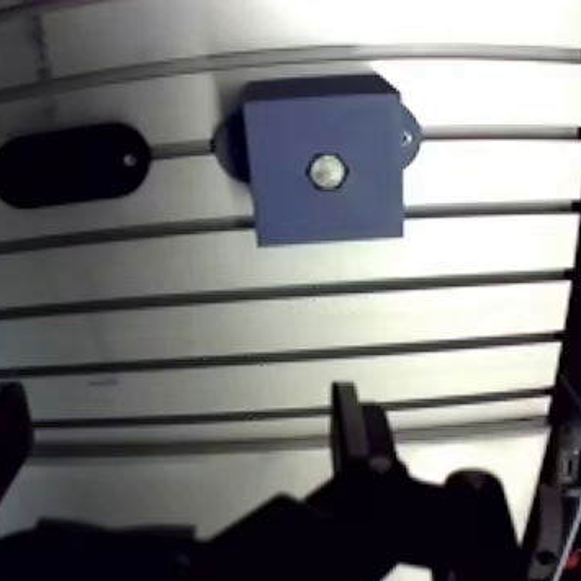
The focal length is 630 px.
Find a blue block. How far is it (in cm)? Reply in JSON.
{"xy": [334, 117], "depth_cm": 28.1}
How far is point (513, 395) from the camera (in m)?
0.457
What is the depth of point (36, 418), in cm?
46.0
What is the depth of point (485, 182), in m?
0.368
